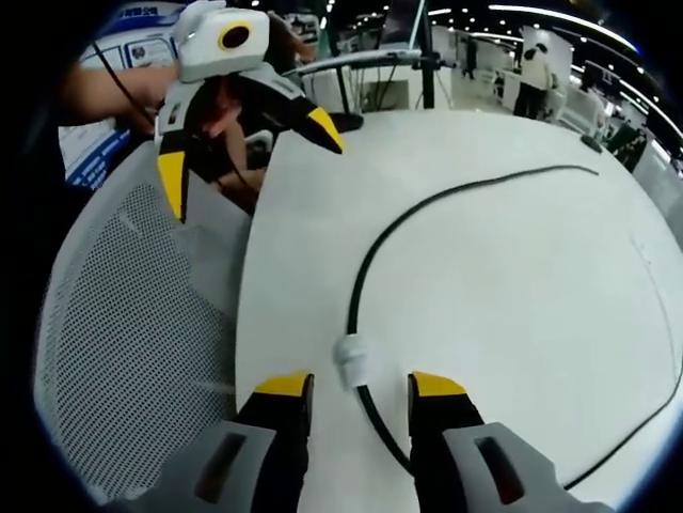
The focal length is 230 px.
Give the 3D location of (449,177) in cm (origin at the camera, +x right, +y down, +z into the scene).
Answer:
(12.3, -10.8, 24.7)

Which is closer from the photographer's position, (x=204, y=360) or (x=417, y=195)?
(x=204, y=360)

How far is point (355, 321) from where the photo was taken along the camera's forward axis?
0.159 meters

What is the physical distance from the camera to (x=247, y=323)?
0.558 feet

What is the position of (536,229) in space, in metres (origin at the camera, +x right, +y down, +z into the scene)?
(0.203, -0.039, 0.184)

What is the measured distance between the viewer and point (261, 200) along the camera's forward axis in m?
0.271

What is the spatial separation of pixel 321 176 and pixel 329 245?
12.4 centimetres

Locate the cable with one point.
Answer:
[384,429]

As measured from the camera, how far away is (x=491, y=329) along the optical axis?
0.138 meters

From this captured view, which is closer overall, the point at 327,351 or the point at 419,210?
the point at 327,351

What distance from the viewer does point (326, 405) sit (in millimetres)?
127

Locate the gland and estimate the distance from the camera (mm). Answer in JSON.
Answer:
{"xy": [351, 362], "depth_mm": 142}

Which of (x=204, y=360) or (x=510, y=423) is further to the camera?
(x=204, y=360)

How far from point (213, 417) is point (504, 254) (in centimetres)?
29.7

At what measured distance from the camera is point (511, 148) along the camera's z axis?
291 mm

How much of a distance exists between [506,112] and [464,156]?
3842 mm

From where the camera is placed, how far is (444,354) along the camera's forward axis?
0.446 feet

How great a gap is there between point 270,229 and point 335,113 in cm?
28.1

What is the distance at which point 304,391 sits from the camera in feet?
0.282
